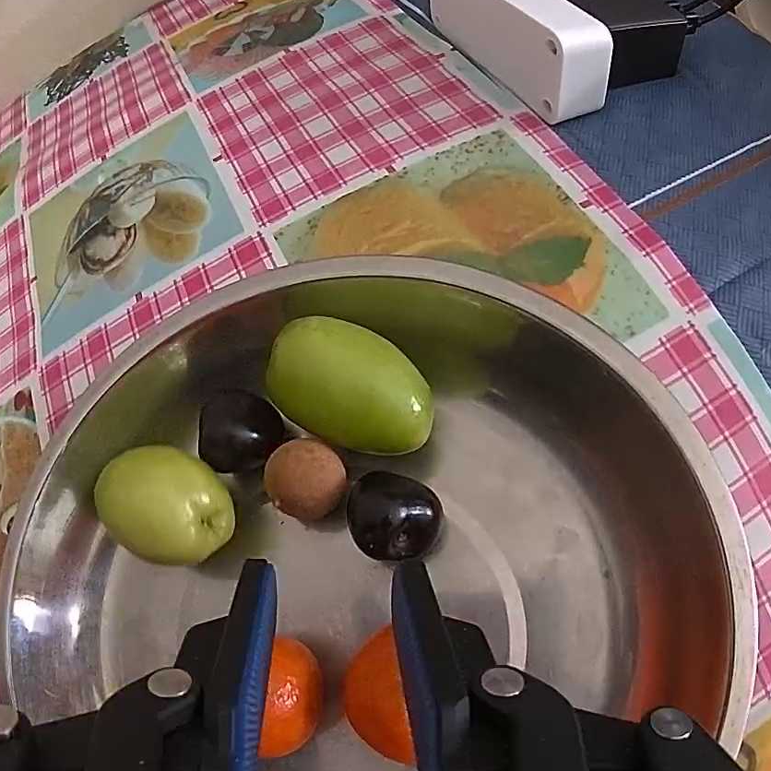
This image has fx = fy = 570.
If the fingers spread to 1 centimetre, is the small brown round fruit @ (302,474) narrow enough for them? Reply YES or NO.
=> NO.
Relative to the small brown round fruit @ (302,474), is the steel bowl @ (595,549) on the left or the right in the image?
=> right
